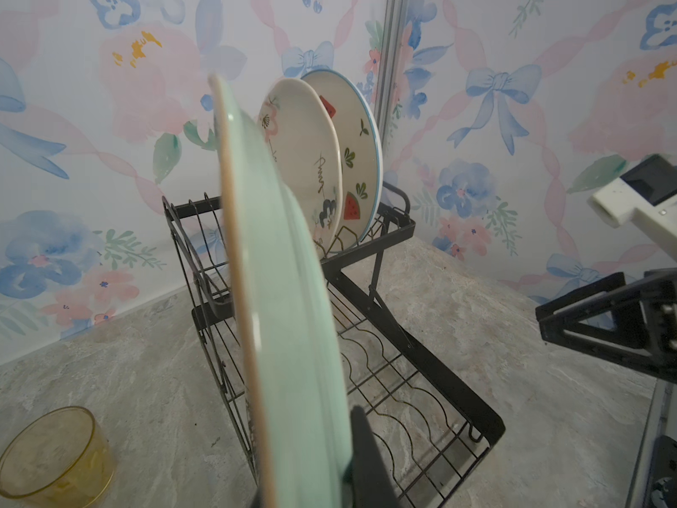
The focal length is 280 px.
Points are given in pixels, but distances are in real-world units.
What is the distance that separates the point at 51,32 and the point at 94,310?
16.55 inches

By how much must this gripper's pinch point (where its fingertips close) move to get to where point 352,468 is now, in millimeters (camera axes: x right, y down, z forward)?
(10, -4, -25)

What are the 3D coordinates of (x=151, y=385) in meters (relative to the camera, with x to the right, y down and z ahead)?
(-0.300, 0.195, 0.432)

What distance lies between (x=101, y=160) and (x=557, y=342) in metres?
0.634

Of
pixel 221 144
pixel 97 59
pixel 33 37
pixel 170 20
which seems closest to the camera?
pixel 221 144

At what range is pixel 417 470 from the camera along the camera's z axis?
374 millimetres

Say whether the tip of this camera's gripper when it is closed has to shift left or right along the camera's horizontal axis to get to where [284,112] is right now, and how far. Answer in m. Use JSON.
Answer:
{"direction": "left", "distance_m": 0.060}

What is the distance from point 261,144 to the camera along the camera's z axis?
0.075 metres

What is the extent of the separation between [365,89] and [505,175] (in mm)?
405

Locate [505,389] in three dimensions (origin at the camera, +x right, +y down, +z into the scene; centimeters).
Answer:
(27.1, 20.8, 47.7)

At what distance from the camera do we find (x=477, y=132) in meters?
0.678

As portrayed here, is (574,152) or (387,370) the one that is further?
(574,152)

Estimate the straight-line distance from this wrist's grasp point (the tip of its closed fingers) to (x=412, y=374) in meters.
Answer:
0.402

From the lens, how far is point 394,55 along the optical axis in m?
0.751

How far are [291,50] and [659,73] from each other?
2.008ft

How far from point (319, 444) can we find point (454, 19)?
0.808 m

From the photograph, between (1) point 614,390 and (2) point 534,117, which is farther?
(2) point 534,117

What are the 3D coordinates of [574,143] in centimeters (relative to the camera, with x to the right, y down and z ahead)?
(43.8, -19.2, 56.3)

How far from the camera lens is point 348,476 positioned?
69mm

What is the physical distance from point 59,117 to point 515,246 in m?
0.895

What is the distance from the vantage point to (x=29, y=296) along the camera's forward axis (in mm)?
445

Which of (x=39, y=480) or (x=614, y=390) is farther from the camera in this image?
(x=614, y=390)

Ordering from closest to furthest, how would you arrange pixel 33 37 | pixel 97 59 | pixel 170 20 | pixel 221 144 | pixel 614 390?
pixel 221 144, pixel 33 37, pixel 97 59, pixel 170 20, pixel 614 390

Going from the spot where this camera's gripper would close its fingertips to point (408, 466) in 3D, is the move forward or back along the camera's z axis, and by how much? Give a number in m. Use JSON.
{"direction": "forward", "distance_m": 0.282}

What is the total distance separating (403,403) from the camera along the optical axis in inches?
17.07

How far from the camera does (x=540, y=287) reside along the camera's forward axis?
0.689m

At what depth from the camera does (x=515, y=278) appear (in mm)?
725
